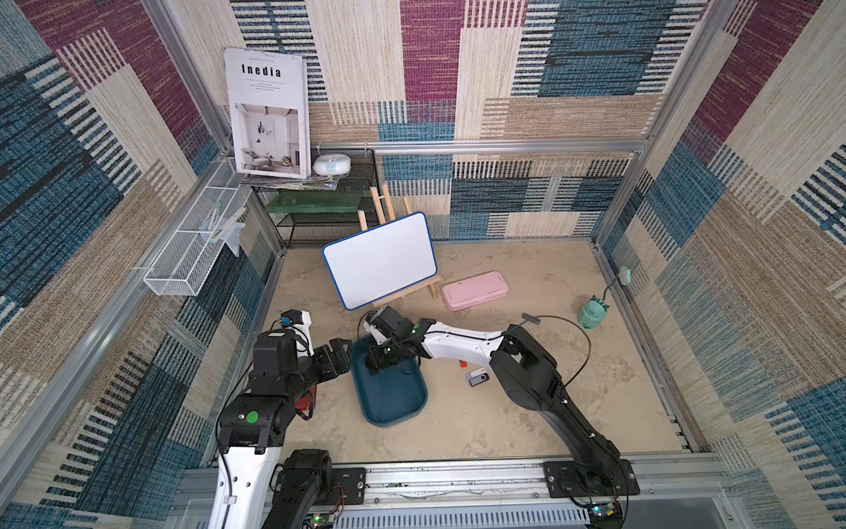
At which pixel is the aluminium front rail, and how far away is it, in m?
(491, 495), 0.743 m
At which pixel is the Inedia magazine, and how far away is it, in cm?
(270, 91), 77.2 cm
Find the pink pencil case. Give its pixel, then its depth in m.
(477, 289), 1.070 m
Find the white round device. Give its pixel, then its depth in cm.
(329, 164), 88.8 cm
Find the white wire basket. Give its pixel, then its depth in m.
(181, 267), 0.715 m
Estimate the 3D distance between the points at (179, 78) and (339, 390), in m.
0.851
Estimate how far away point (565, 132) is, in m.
0.954
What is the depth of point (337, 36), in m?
0.754
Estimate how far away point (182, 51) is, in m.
0.752
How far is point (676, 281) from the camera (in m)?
0.894
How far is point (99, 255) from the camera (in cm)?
58.2
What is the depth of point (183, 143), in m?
0.792
